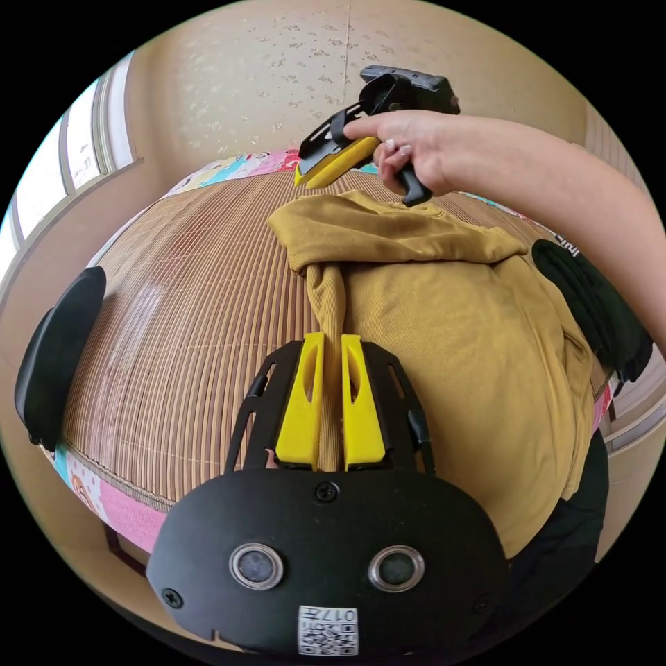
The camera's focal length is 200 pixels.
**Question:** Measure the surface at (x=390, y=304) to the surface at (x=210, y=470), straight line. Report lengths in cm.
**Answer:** 24.8cm

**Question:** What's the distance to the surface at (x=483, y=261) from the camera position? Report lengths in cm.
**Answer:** 28.1cm

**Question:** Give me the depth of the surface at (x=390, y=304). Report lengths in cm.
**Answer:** 22.1cm

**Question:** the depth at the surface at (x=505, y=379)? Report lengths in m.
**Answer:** 0.178m

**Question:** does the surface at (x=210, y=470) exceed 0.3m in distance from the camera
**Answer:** no

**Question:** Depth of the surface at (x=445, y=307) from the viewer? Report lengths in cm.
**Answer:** 22.7cm

